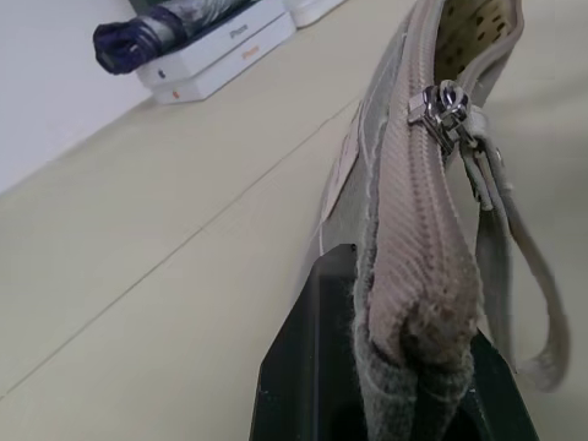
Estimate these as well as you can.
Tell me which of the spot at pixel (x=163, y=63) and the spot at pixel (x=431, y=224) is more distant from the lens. spot at pixel (x=163, y=63)
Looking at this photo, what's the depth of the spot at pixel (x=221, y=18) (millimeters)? 553
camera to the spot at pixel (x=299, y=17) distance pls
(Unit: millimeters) 593
